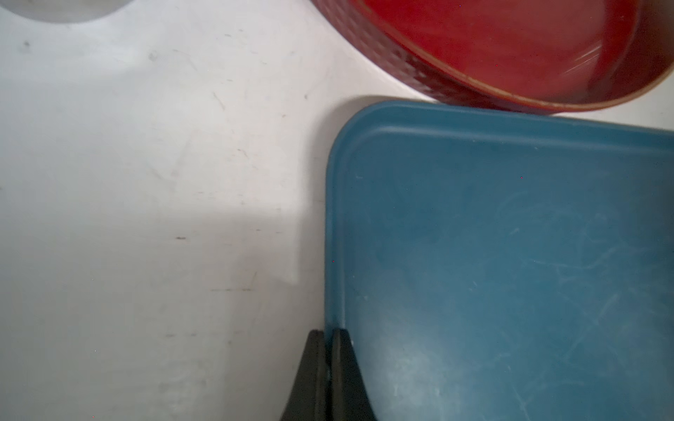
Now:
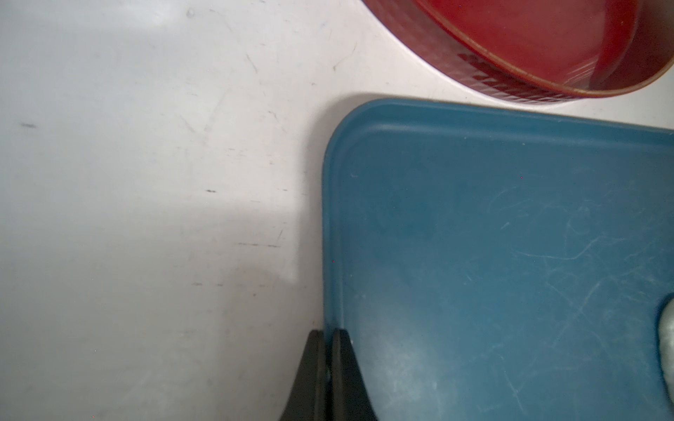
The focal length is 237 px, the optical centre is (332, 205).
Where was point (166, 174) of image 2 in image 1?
[134, 223]
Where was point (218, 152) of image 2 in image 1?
[187, 196]
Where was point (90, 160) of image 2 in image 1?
[57, 214]
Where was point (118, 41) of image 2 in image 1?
[82, 90]
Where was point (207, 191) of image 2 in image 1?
[177, 236]
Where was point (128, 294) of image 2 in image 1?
[99, 348]
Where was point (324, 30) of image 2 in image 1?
[293, 58]
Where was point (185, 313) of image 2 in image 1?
[158, 363]
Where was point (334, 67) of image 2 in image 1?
[305, 97]
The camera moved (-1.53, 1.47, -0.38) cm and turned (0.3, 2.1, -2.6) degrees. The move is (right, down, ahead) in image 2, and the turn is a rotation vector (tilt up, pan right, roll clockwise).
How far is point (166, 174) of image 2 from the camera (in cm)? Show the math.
Match in image 1: (134, 223)
Lens distortion: small
With the camera's turn undone = (134, 223) rotated by (-0.3, -2.1, 2.6) degrees = (118, 215)
Disparity in x = 118 - 166 = -48 px
Pixels from centre = 118 - 332 = -214 px
Depth = (focal length · move right - pixels from centre · move ahead) / disparity = (237 · (-1.53) - (-214) · (-0.38)) / (-48) = (-362.61 - 81.32) / (-48) = -443.93 / (-48) = 9.2 cm
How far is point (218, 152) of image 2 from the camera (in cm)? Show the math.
Match in image 1: (187, 196)
Lens distortion: small
With the camera's turn undone = (187, 196) rotated by (-0.3, -2.1, 2.6) degrees = (175, 190)
Disparity in x = 175 - 218 = -43 px
Pixels from centre = 175 - 332 = -157 px
Depth = (focal length · move right - pixels from centre · move ahead) / disparity = (237 · (-1.53) - (-157) · (-0.38)) / (-43) = (-362.61 - 59.66) / (-43) = -422.27 / (-43) = 9.8 cm
